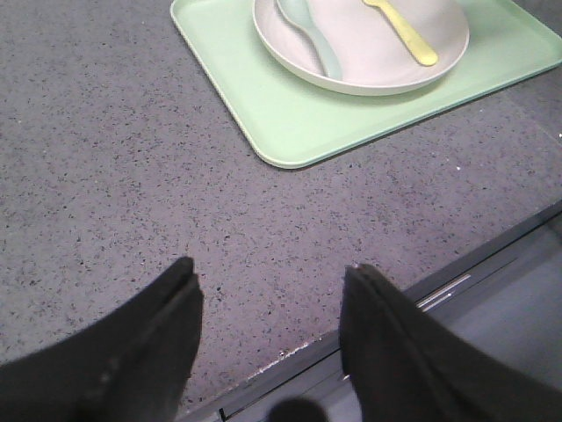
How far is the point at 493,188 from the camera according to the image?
37.3 centimetres

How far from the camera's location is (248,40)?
464mm

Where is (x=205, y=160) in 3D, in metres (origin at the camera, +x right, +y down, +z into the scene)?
(-0.067, -0.027, 0.373)

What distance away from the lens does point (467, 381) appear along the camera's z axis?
0.222 ft

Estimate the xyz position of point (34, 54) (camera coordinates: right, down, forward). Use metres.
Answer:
(-0.249, -0.138, 0.437)

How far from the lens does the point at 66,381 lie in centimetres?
6.4

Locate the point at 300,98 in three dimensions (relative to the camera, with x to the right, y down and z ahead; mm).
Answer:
(18, -91, 419)

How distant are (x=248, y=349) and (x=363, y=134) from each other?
8.44 inches

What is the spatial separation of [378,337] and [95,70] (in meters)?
0.420

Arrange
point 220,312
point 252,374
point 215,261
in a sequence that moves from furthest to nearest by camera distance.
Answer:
1. point 215,261
2. point 220,312
3. point 252,374

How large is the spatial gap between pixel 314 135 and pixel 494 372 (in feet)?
1.089

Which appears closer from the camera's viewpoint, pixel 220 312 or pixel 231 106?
pixel 220 312

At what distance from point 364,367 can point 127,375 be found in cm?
5.7

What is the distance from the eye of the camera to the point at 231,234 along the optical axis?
33.4cm

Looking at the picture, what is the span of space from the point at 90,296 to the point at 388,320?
0.265 metres

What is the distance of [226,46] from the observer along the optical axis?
1.502 feet

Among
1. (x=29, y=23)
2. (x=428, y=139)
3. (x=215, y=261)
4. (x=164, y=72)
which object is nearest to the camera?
(x=215, y=261)

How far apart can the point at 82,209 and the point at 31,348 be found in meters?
0.105

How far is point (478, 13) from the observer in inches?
20.31

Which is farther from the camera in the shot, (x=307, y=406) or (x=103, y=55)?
(x=103, y=55)

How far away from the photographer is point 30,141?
0.375m

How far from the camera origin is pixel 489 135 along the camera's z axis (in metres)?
0.409

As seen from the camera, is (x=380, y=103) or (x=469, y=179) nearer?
(x=469, y=179)
